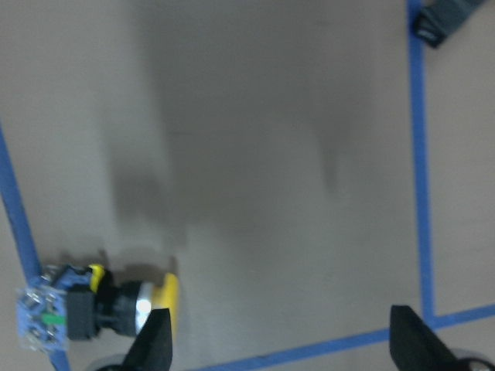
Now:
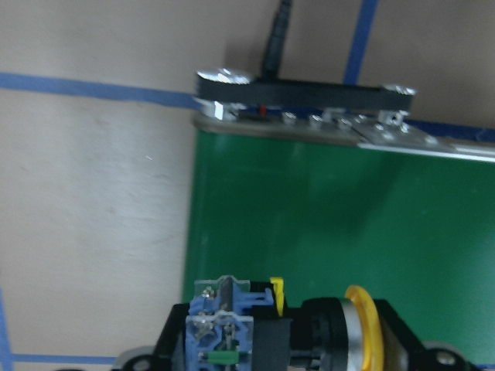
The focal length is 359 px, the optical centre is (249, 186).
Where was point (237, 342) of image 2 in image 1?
moved
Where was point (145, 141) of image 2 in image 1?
out of view
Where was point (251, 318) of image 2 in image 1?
moved
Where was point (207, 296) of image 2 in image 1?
moved
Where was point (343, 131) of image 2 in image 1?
out of view
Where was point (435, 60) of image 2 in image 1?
out of view
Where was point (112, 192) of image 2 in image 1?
out of view
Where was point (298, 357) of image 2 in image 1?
moved
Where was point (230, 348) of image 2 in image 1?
moved
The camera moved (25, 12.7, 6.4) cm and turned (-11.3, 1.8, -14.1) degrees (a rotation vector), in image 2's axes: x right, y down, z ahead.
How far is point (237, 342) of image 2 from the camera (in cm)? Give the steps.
In image 1: it moved, so can't triangulate
Depth by eye: about 12.6 cm
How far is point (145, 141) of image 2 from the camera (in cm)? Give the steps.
In image 1: out of view, so can't triangulate
Depth by eye: about 24.0 cm
